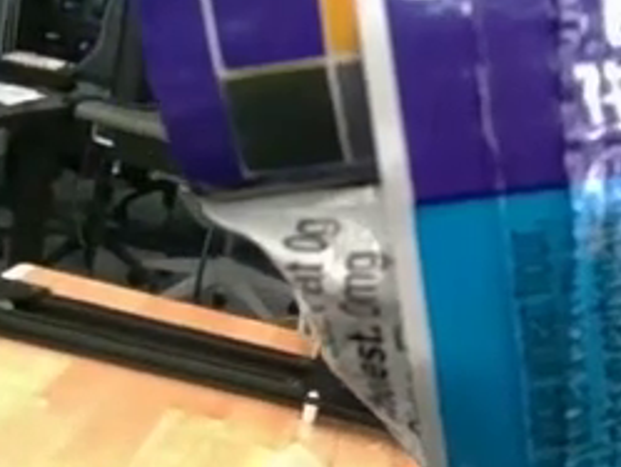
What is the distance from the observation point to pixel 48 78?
2188mm

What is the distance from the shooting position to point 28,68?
221.4 centimetres

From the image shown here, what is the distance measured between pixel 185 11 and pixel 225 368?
691 mm

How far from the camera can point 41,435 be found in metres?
0.591

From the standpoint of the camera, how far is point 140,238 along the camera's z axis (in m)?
3.166

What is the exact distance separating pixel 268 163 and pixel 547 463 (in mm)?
28

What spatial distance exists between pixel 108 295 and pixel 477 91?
2.729ft

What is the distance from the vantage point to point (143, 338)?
75.3cm

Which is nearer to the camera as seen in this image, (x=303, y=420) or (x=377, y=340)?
(x=377, y=340)

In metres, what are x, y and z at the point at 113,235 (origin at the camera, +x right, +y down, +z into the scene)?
(-0.701, 0.017, 3.076)

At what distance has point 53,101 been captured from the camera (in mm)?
2010

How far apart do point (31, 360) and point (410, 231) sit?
0.691 metres

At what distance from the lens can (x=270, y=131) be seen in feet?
0.182

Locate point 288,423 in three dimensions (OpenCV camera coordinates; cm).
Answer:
(-1.8, 16.0, 67.8)

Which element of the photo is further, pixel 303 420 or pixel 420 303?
pixel 303 420

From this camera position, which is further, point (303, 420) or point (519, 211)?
point (303, 420)

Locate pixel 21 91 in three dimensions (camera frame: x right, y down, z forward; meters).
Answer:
(-0.663, -0.325, 2.038)

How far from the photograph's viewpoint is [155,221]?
10.588 feet

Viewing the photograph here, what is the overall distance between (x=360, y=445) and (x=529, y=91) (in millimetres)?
642

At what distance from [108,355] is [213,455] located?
162mm

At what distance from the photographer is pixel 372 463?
64.1 cm
